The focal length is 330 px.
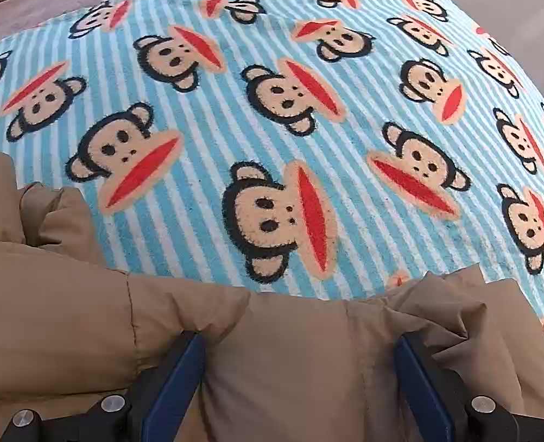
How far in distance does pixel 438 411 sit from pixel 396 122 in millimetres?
242

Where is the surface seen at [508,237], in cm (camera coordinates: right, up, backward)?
(18.9, -1.0, -22.1)

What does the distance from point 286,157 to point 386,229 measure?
0.279 ft

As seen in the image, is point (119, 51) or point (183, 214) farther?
point (119, 51)

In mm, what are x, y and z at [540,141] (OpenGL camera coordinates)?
(306, 101, -288)

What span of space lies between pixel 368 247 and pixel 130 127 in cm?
18.7

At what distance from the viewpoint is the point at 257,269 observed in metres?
0.192

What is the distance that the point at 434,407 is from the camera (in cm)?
7.1

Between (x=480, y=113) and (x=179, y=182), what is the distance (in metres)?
0.294

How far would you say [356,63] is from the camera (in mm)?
286

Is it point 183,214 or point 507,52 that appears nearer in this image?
point 183,214

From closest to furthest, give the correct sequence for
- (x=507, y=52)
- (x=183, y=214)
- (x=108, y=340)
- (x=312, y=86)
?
(x=108, y=340)
(x=183, y=214)
(x=312, y=86)
(x=507, y=52)

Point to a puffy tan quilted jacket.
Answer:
[26,330]

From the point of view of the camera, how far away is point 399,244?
0.214m

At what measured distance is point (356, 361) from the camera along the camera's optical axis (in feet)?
0.381

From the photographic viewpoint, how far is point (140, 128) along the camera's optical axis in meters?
0.222

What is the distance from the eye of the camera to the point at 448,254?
214mm

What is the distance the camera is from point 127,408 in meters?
0.070
